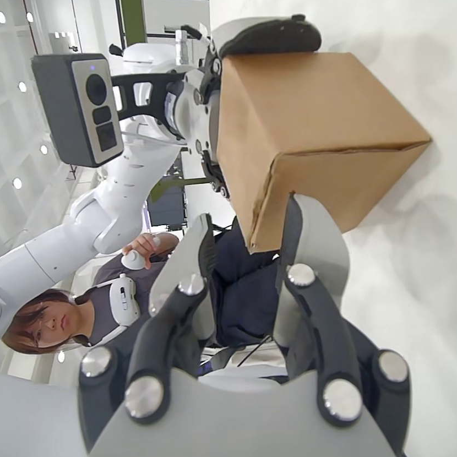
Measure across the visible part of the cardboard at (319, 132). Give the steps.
Real size ≈ 11.3 cm
Edges: (299, 53), (345, 231)
Size in the image = sqrt((345 - 299)^2 + (231 - 53)^2) = 184 px
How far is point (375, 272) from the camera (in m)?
0.170
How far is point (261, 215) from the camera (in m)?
0.137
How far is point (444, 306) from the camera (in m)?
0.123
